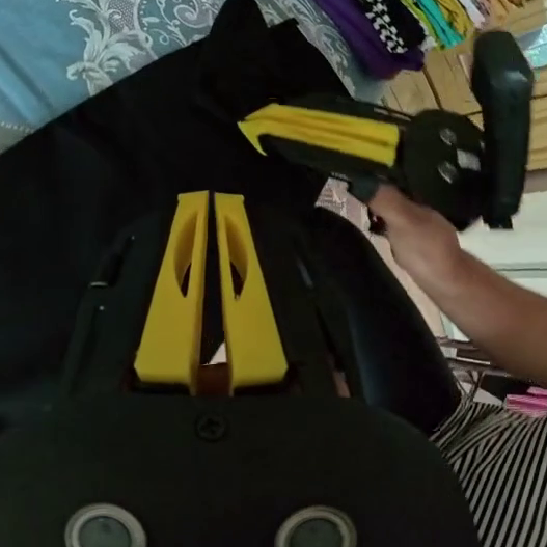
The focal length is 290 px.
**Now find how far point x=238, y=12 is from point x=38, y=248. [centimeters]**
34.3 cm.

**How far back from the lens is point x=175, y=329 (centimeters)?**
7.2 cm.

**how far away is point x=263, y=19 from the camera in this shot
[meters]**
0.282 m.

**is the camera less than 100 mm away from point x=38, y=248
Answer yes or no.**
No.

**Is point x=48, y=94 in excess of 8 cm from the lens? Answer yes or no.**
Yes.

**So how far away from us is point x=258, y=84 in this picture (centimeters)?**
29.3 cm.

